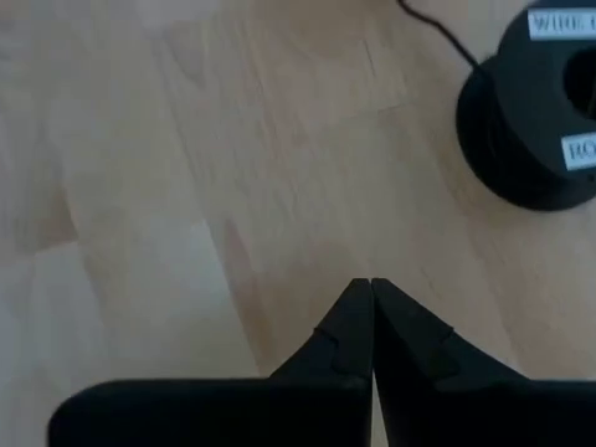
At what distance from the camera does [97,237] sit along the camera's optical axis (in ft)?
0.473

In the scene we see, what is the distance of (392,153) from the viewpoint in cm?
14.8

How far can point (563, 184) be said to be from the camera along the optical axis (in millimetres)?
117

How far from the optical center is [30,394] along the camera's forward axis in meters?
0.136

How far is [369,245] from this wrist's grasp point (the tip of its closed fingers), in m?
0.037

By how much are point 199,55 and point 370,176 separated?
0.079 metres

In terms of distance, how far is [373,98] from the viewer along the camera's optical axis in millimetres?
152

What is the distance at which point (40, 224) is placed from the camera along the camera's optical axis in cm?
14.5

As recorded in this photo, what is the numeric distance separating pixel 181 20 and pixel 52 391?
13.7cm

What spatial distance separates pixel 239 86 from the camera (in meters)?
0.152

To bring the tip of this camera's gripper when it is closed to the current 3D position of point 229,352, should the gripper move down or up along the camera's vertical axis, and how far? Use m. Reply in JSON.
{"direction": "down", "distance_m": 0.024}

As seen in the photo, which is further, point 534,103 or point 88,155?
point 88,155

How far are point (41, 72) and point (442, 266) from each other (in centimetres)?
16.1

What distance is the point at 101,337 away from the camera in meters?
0.139

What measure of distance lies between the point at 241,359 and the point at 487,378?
0.319ft

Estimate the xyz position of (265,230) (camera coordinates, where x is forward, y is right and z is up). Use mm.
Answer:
(144, -11, -2)

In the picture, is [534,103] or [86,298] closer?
[534,103]

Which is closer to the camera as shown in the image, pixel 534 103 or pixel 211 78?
pixel 534 103

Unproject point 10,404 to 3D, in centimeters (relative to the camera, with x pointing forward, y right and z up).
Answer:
(13.6, -9.1, -5.8)

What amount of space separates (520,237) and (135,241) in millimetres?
138

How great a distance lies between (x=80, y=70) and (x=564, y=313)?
0.198m

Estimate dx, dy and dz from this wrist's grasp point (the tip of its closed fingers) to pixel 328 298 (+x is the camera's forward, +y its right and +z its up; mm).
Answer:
(32, -9, -7)

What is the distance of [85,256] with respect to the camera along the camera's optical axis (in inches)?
5.63

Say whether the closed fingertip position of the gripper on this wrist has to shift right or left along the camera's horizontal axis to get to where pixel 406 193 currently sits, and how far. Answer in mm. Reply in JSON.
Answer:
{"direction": "right", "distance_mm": 20}

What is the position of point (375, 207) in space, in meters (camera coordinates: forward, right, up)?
(0.145, 0.028, 0.006)
